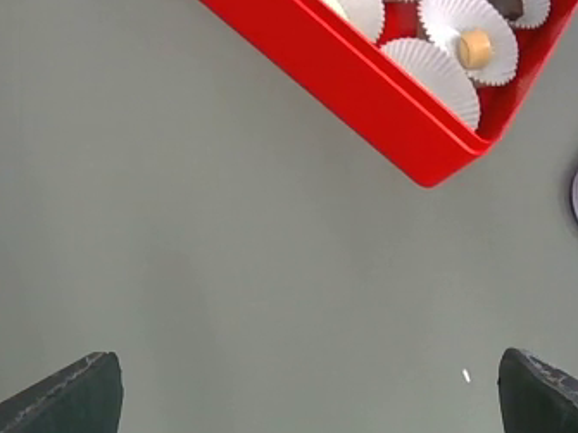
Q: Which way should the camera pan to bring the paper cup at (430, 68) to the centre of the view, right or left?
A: right
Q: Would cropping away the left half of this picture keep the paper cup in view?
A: yes
